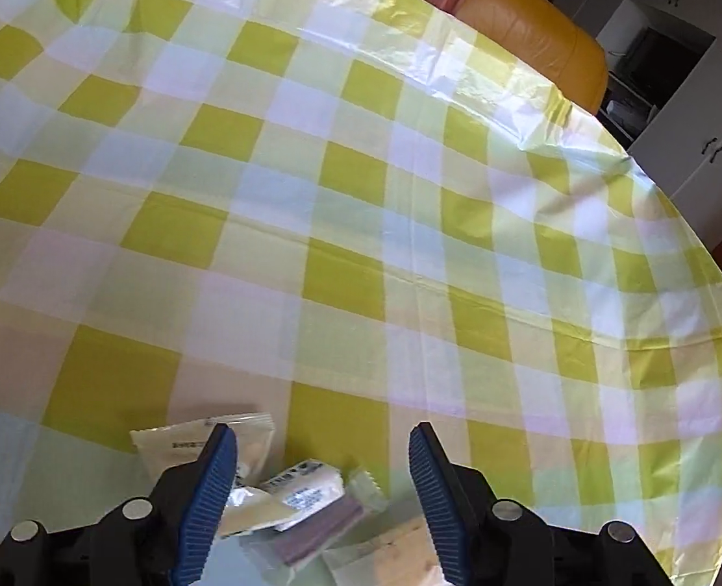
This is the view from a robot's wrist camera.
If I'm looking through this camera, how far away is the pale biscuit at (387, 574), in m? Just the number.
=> 0.142
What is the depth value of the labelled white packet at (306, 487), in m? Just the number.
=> 0.148
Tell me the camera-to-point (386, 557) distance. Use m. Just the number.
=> 0.147
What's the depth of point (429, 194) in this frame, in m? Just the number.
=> 0.357
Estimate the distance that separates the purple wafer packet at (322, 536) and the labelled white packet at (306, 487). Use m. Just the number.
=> 0.025
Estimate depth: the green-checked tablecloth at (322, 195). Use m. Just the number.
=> 0.302
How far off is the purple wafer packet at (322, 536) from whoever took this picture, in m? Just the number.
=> 0.146
